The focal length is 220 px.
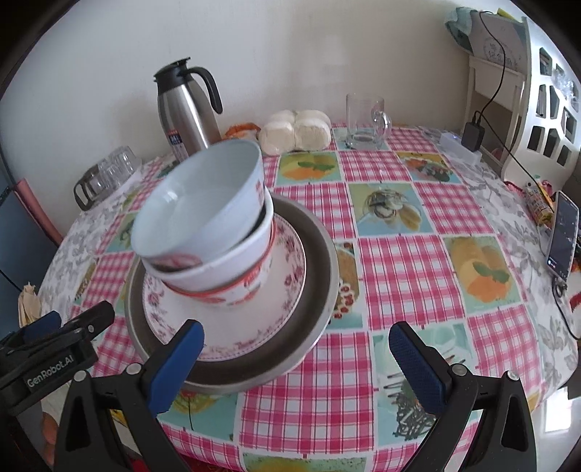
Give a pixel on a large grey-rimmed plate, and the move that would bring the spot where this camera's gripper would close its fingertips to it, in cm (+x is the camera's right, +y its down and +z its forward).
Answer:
[312,261], offset (1.6, -3.1, 8.1)

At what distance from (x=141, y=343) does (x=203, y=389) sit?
0.265 feet

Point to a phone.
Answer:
(563, 232)

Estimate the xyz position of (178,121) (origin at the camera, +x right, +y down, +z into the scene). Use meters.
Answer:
(-0.255, -0.295, 0.378)

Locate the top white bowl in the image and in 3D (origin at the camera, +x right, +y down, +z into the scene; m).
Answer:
[196,200], at (-0.084, -0.048, 0.176)

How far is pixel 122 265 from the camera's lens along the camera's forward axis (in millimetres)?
321

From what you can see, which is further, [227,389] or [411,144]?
[411,144]

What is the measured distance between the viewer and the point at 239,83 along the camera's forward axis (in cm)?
47.3

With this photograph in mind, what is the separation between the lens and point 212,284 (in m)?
0.149

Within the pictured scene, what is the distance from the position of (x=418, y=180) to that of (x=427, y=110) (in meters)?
0.393

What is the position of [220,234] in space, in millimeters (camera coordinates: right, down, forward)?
(-41, -12, 118)

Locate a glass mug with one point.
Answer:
(367, 120)

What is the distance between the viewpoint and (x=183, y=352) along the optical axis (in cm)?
8.1

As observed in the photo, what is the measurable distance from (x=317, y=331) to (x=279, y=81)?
0.622 m

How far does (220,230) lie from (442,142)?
58.8 centimetres

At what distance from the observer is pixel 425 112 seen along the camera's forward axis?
49.5 centimetres

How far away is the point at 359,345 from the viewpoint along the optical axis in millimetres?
205

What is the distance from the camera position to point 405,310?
0.716 feet

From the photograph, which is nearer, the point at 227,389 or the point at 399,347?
the point at 399,347

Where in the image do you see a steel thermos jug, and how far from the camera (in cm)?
(189, 109), 37.1 cm

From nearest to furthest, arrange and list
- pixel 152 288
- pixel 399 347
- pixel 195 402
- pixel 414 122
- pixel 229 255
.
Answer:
pixel 399 347 < pixel 229 255 < pixel 195 402 < pixel 152 288 < pixel 414 122

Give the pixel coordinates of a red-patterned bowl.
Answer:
[232, 276]

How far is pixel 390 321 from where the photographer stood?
21.5cm
